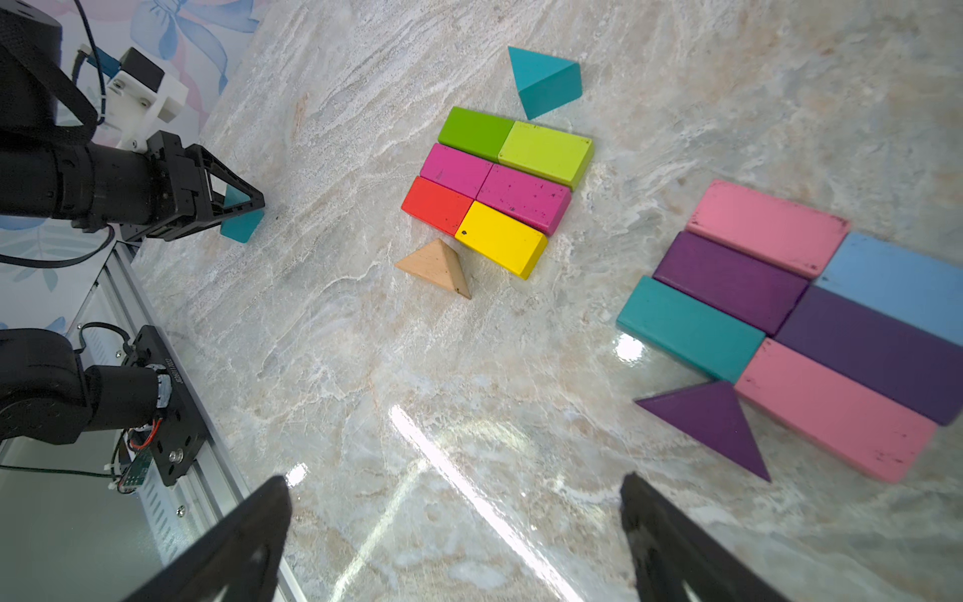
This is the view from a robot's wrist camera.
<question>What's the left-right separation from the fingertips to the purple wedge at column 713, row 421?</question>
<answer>right by 0.117 m</answer>
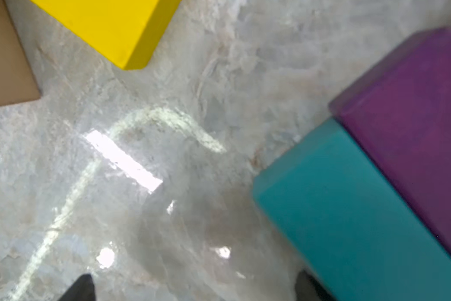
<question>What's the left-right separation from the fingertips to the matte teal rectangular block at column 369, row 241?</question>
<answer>right by 0.043 m</answer>
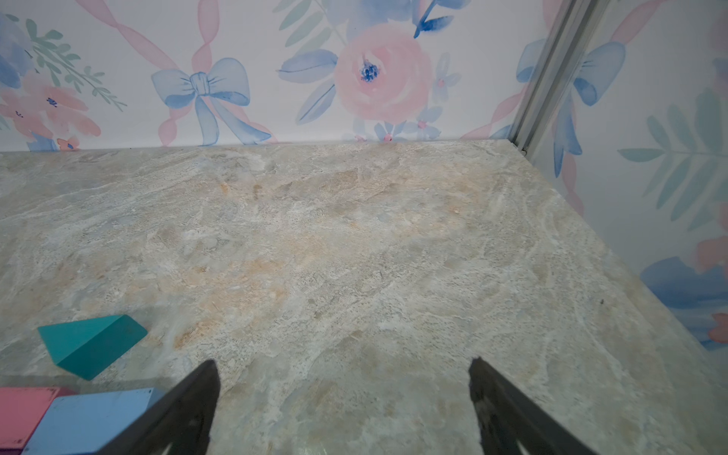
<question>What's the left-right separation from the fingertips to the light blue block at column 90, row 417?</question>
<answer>left by 0.154 m</answer>
